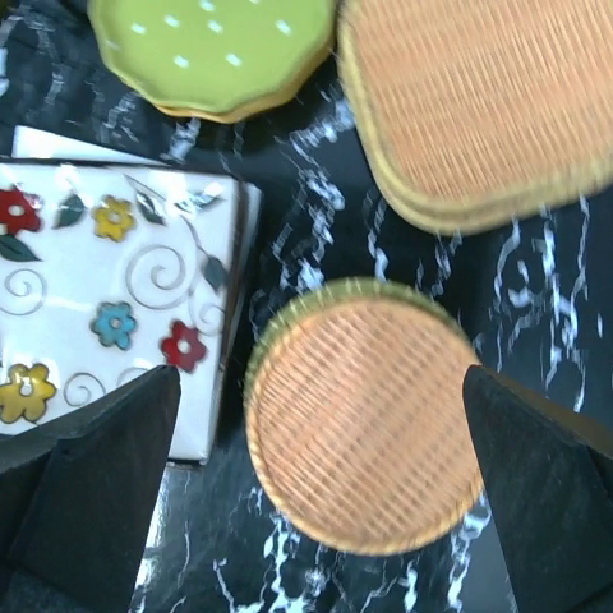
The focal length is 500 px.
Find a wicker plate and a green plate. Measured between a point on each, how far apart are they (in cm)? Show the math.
Wicker plate: at (362, 450), depth: about 37.5 cm
Green plate: at (202, 56), depth: about 39.4 cm
Difference in the image plane: about 33.1 cm
Depth difference = 39.4 - 37.5 = 1.9 cm
Distance = sqrt(difference in the image plane^2 + depth difference^2) = sqrt(33.1^2 + 1.9^2) = 33.2 cm
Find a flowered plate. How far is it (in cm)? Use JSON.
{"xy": [97, 275], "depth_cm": 37.5}
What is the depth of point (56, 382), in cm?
37.1
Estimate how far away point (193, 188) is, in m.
0.363
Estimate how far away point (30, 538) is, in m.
0.074
